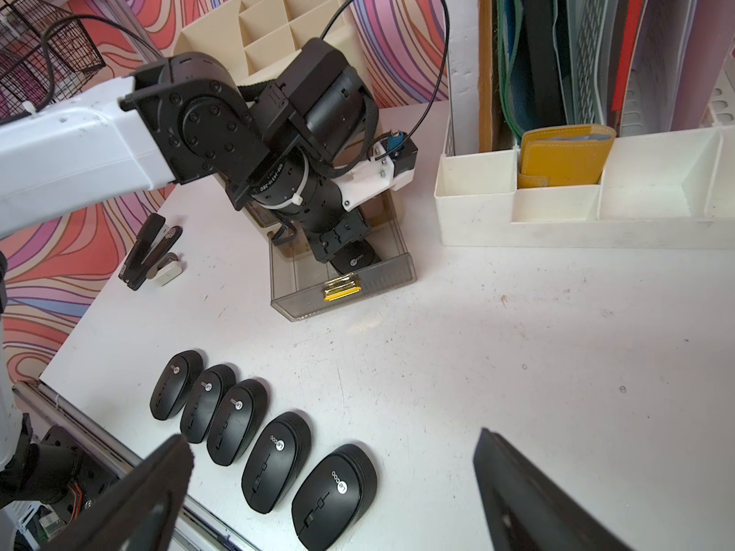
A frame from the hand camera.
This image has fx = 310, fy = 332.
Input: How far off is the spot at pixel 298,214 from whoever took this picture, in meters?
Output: 0.31m from the camera.
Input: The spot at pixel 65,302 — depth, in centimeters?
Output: The depth is 62cm.
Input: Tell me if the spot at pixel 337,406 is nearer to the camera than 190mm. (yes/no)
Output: No
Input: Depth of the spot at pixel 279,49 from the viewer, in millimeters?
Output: About 343mm.
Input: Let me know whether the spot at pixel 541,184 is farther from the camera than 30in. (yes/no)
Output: No
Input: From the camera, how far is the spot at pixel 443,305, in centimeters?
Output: It's roughly 40cm from the lens.
